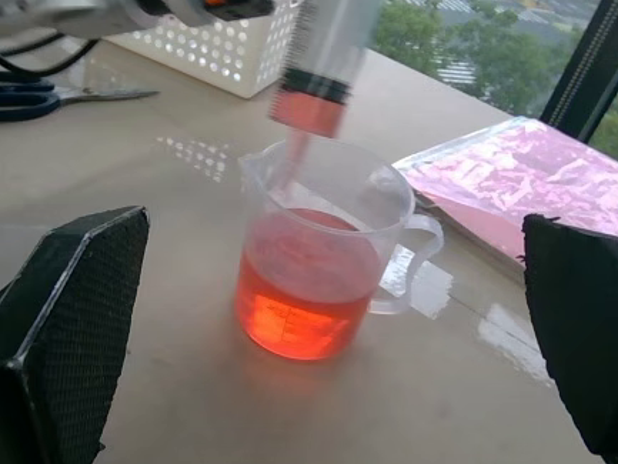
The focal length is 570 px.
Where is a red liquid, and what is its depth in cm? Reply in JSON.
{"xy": [309, 280], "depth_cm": 29.9}
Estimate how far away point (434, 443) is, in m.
0.299
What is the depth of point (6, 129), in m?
0.461
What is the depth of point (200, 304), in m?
0.348
